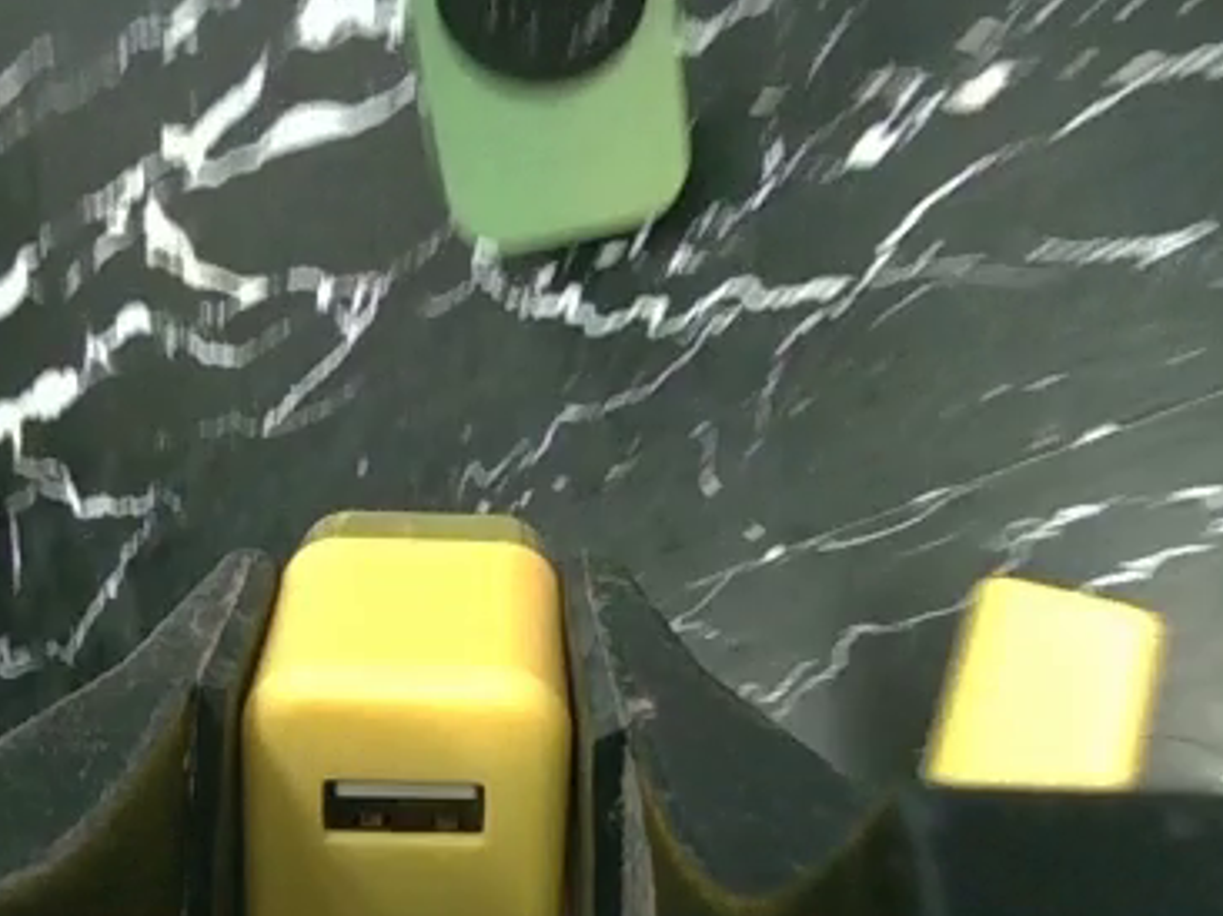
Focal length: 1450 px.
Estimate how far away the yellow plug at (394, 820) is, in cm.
10.7
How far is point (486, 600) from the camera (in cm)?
12.0
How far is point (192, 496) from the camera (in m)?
0.32
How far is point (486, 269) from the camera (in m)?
0.30
